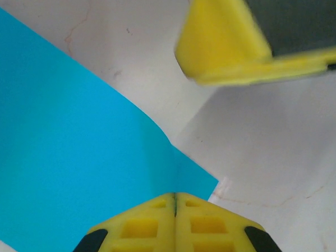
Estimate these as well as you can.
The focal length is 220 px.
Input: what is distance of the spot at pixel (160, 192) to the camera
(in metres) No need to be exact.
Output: 0.14m
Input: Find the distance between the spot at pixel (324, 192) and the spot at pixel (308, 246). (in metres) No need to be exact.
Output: 0.05m
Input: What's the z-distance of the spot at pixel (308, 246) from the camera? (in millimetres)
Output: 171mm
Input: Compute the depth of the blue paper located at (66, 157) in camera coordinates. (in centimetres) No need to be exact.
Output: 13cm
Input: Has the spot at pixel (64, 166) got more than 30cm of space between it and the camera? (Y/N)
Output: N
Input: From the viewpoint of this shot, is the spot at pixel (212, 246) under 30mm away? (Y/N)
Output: N
